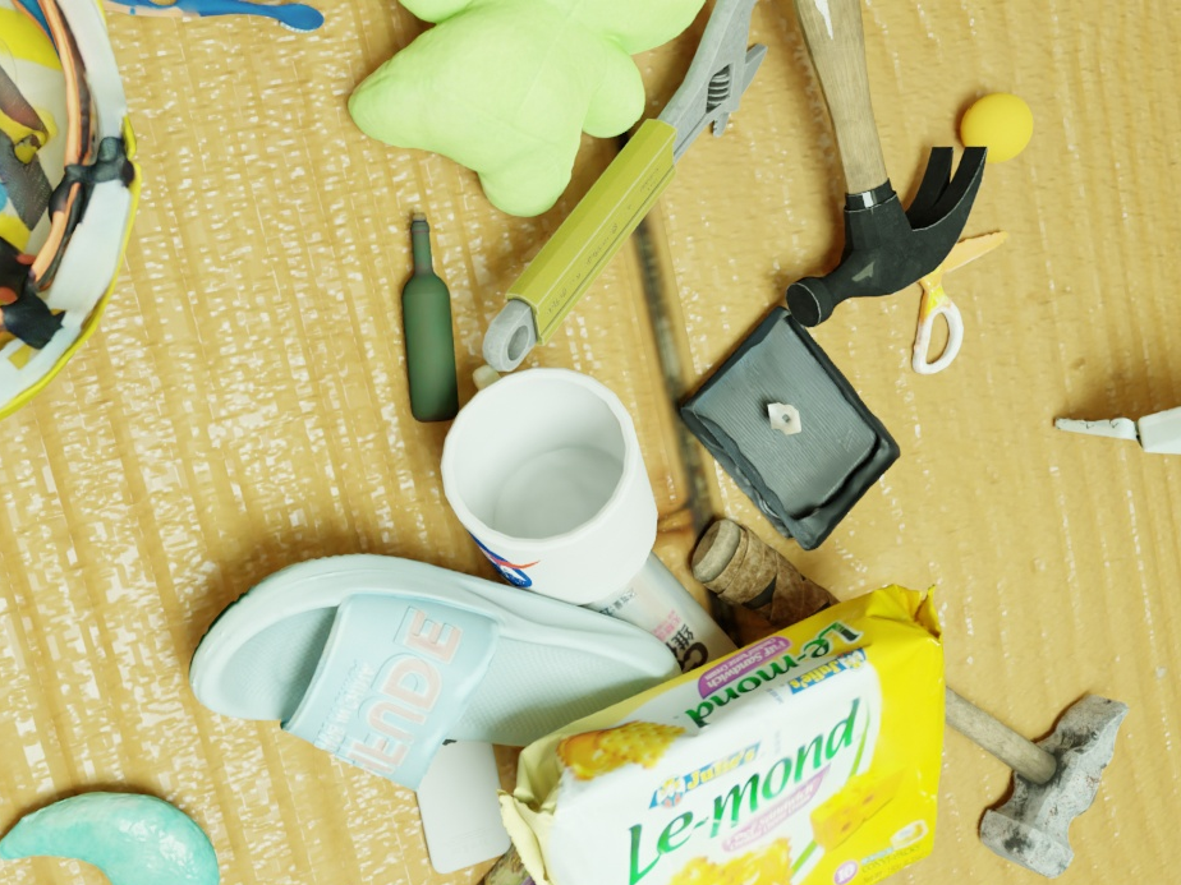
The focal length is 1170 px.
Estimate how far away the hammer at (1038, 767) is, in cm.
70.2
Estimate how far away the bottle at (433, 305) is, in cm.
59.8
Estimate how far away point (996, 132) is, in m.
0.675
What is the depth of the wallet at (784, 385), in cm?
67.0
